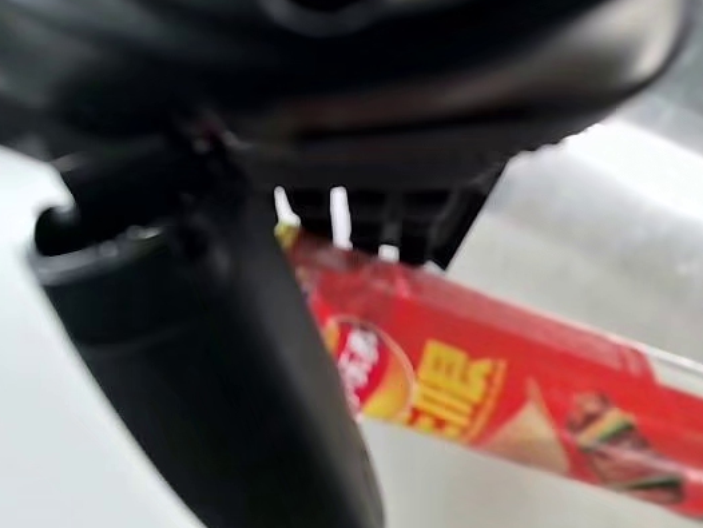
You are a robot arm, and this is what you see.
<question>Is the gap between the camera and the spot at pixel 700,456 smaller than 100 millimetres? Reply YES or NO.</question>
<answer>NO</answer>
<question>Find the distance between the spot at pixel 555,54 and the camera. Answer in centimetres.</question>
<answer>Maybe 5.1 centimetres.</answer>
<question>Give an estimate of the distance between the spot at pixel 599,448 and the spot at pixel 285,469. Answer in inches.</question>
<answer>They're about 4.7 inches apart.</answer>
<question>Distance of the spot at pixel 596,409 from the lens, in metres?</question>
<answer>0.132 metres, roughly.</answer>
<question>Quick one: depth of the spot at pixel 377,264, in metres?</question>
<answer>0.148 metres or so.</answer>
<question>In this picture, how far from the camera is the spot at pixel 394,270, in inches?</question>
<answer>I'd estimate 5.8 inches.</answer>
